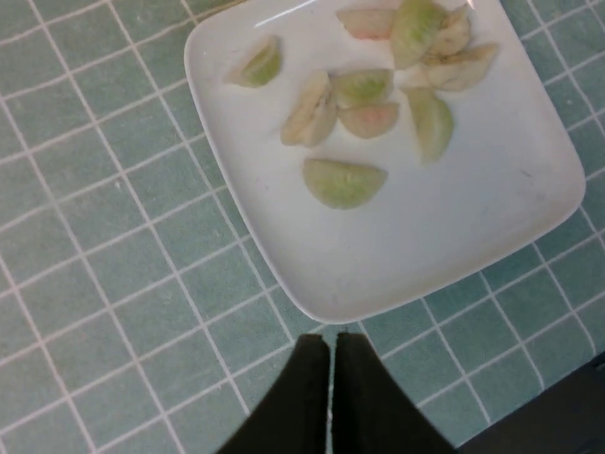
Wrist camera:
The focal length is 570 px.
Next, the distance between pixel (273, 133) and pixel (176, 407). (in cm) About 20 centimeters, straight-line.
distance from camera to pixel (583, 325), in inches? 16 inches, roughly.
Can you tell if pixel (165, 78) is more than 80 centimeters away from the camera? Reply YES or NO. NO
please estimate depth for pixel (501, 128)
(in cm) It's 42 centimeters away.
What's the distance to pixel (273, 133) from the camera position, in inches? Looks like 16 inches.
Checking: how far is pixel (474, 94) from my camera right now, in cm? Around 42 centimeters.
